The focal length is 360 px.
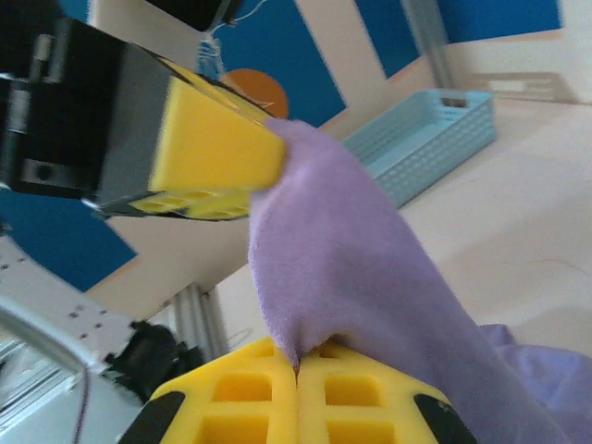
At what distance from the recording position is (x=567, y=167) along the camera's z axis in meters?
0.503

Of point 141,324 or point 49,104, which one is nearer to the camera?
point 49,104

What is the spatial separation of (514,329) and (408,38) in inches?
25.51

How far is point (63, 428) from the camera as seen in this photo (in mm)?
627

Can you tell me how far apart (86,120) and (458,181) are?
585 mm

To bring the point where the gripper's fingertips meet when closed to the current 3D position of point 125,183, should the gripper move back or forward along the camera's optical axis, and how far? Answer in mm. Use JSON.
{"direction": "forward", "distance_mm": 21}

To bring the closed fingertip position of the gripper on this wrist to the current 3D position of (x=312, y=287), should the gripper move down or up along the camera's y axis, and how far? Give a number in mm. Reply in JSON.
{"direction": "up", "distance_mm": 18}

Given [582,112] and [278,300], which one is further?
[582,112]

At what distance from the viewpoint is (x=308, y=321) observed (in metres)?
0.082

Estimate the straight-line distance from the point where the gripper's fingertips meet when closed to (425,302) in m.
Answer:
0.038

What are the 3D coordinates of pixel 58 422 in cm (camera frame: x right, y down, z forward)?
(-42.4, 36.0, 64.8)

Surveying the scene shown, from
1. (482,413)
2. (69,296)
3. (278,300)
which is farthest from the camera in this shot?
(69,296)

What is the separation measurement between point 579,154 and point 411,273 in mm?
565

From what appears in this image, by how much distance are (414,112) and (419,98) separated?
0.029 meters

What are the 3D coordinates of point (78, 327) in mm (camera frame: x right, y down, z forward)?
(-250, 123, 418)

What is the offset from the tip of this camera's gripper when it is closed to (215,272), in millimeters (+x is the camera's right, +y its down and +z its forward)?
(-175, 78, 713)

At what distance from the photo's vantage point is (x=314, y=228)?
0.097 metres

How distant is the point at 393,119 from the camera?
2.525ft

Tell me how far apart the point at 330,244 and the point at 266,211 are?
20mm

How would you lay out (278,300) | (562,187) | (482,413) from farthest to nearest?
(562,187) > (482,413) > (278,300)

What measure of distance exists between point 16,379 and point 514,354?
106.6 centimetres

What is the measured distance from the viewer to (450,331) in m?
0.105

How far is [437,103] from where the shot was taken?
740 mm

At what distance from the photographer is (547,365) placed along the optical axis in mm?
280

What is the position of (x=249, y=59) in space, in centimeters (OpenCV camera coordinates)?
(-8.4, -30.5, 68.0)

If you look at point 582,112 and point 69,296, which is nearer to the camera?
point 69,296

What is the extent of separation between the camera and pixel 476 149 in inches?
24.84
